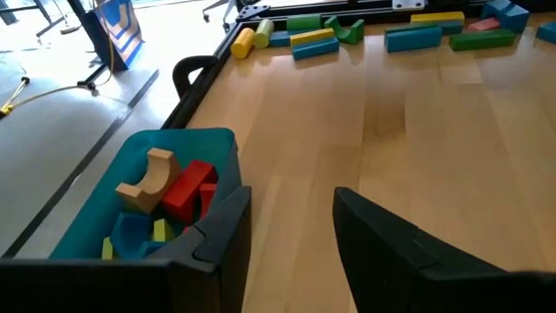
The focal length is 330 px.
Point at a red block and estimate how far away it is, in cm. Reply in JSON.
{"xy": [199, 174], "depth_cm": 33.7}
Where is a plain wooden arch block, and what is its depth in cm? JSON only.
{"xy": [142, 195], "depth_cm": 29.8}
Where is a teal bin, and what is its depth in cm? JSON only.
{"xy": [197, 144], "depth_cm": 35.1}
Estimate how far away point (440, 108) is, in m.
0.385
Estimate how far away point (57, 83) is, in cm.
282.1
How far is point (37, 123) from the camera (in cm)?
237.9
